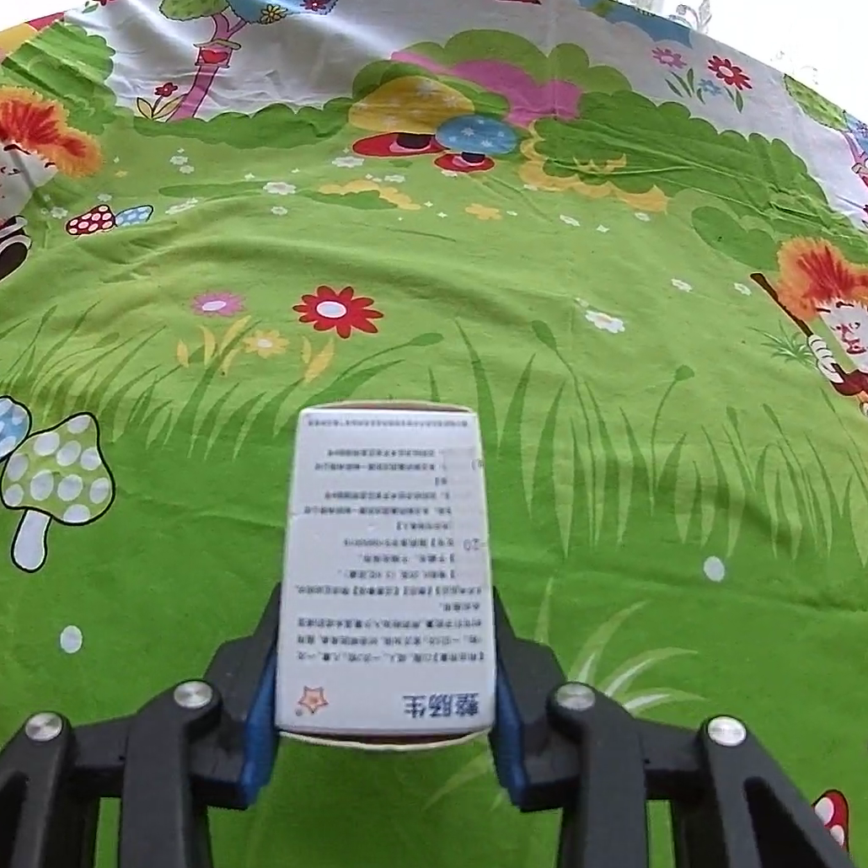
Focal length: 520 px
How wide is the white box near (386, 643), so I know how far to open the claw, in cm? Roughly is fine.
4cm.
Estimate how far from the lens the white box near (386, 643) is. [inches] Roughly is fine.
3in.
